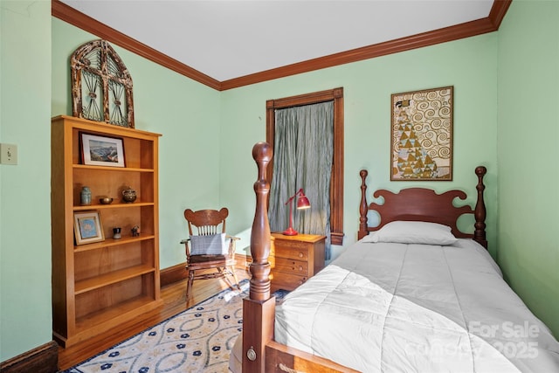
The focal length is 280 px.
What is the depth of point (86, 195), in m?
2.332
